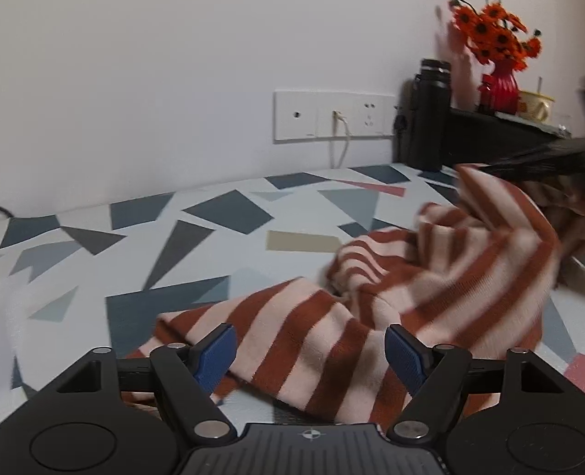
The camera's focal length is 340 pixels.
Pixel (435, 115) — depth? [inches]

Depth: 24.1 in.

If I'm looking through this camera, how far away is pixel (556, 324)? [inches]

That's 8.9 in.

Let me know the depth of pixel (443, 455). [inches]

About 1.8 in.

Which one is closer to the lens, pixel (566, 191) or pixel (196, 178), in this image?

Pixel (566, 191) is closer.

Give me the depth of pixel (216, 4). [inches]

16.9 in from the camera.

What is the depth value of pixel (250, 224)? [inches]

Its depth is about 15.9 in.

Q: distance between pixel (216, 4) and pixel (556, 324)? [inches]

It comes to 23.6 in.

